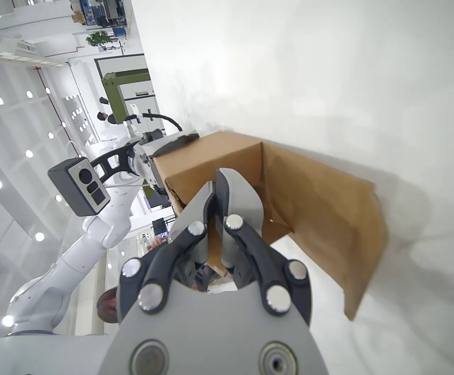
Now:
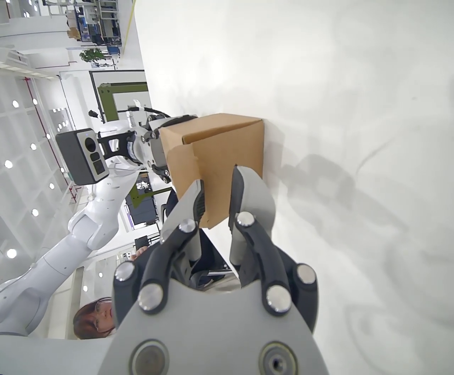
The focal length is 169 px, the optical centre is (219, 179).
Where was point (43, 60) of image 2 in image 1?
[51, 48]
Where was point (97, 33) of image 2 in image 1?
[102, 15]
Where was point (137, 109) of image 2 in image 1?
[135, 117]
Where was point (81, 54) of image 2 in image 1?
[87, 38]
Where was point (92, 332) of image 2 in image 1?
[115, 317]
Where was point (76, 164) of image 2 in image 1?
[72, 197]
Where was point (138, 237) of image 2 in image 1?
[155, 219]
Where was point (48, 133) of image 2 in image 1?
[63, 121]
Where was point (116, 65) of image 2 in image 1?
[123, 47]
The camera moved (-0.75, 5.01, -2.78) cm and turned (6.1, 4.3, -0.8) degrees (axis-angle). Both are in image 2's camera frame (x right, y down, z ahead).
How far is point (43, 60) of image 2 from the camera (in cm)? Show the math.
In image 1: (51, 48)
Lens distortion: too large to triangulate
Depth ≈ 438.9 cm
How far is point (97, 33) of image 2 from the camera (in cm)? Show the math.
In image 1: (102, 15)
Lens distortion: too large to triangulate
Depth ≈ 410.6 cm
